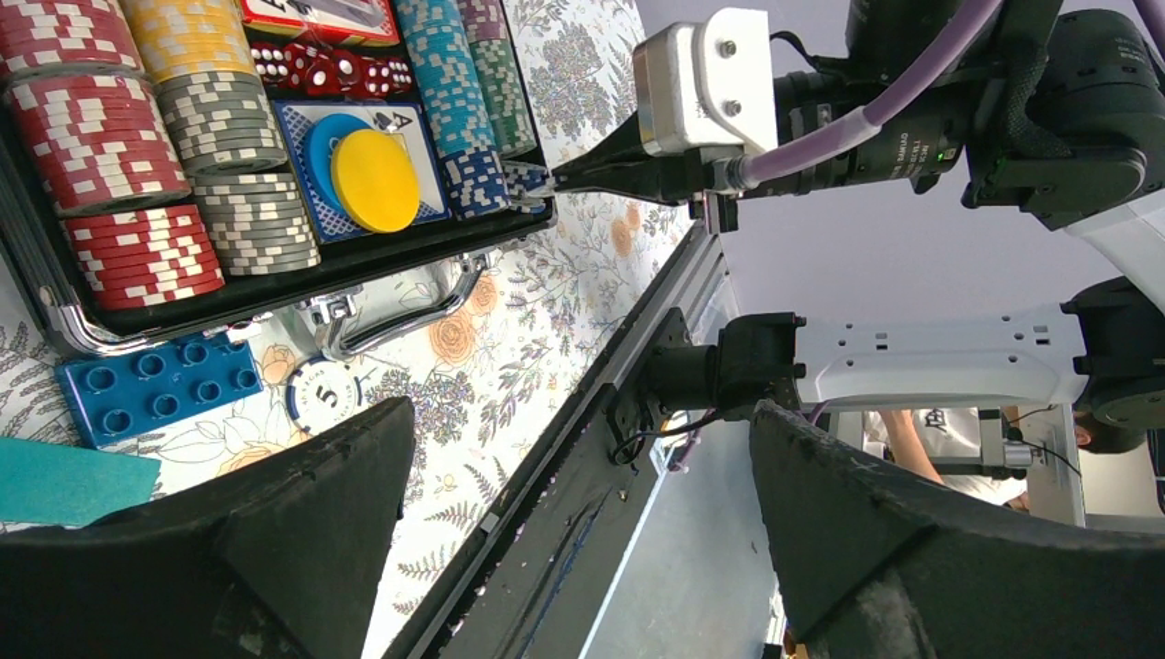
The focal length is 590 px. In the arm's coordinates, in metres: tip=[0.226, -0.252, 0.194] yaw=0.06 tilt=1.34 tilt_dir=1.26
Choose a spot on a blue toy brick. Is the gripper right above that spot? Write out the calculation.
Blue toy brick: pixel (143, 390)
Going straight down, the gripper lands at: (211, 442)
Gap right in the picture ≈ -0.032 m
Gap up in the picture ≈ 0.016 m
Picture right, in the arm's axes = (cos(yaw), sin(yaw)) = (cos(0.06), sin(0.06)) = (0.998, 0.060)
Picture up, in the arm's axes = (-sin(yaw), cos(yaw)) = (-0.060, 0.998)
Move = gap right × picture right + gap up × picture up = -0.032 × (0.998, 0.060) + 0.016 × (-0.060, 0.998) = (-0.033, 0.014) m
New position = tip + move = (0.226, -0.252) + (-0.033, 0.014) = (0.193, -0.238) m
Distance to move = √((-0.033)² + 0.014²) = 0.036 m
Lined up (within 0.02 m)? 0.036 ≥ 0.02, so no
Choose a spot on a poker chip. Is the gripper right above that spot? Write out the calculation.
Poker chip: pixel (326, 394)
Going straight down, the gripper lands at: (211, 442)
Gap right in the picture ≈ 0.049 m
Gap up in the picture ≈ 0.027 m
Picture right, in the arm's axes = (cos(yaw), sin(yaw)) = (cos(0.06), sin(0.06)) = (0.998, 0.060)
Picture up, in the arm's axes = (-sin(yaw), cos(yaw)) = (-0.060, 0.998)
Move = gap right × picture right + gap up × picture up = 0.049 × (0.998, 0.060) + 0.027 × (-0.060, 0.998) = (0.047, 0.030) m
New position = tip + move = (0.226, -0.252) + (0.047, 0.030) = (0.273, -0.222) m
Distance to move = √(0.047² + 0.030²) = 0.056 m
Lined up (within 0.02 m)? 0.056 ≥ 0.02, so no
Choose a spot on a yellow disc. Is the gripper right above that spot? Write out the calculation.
Yellow disc: pixel (374, 177)
Going straight down, the gripper lands at: (211, 442)
Gap right in the picture ≈ 0.034 m
Gap up in the picture ≈ 0.127 m
Picture right, in the arm's axes = (cos(yaw), sin(yaw)) = (cos(0.06), sin(0.06)) = (0.998, 0.060)
Picture up, in the arm's axes = (-sin(yaw), cos(yaw)) = (-0.060, 0.998)
Move = gap right × picture right + gap up × picture up = 0.034 × (0.998, 0.060) + 0.127 × (-0.060, 0.998) = (0.026, 0.129) m
New position = tip + move = (0.226, -0.252) + (0.026, 0.129) = (0.252, -0.123) m
Distance to move = √(0.026² + 0.129²) = 0.132 m
Lined up (within 0.02 m)? 0.132 ≥ 0.02, so no
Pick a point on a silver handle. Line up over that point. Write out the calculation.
Silver handle: pixel (341, 343)
Going straight down, the gripper lands at: (211, 442)
Gap right in the picture ≈ 0.050 m
Gap up in the picture ≈ 0.053 m
Picture right, in the arm's axes = (cos(yaw), sin(yaw)) = (cos(0.06), sin(0.06)) = (0.998, 0.060)
Picture up, in the arm's axes = (-sin(yaw), cos(yaw)) = (-0.060, 0.998)
Move = gap right × picture right + gap up × picture up = 0.050 × (0.998, 0.060) + 0.053 × (-0.060, 0.998) = (0.047, 0.056) m
New position = tip + move = (0.226, -0.252) + (0.047, 0.056) = (0.273, -0.196) m
Distance to move = √(0.047² + 0.056²) = 0.073 m
Lined up before moving (within 0.02 m)? 0.073 ≥ 0.02, so no
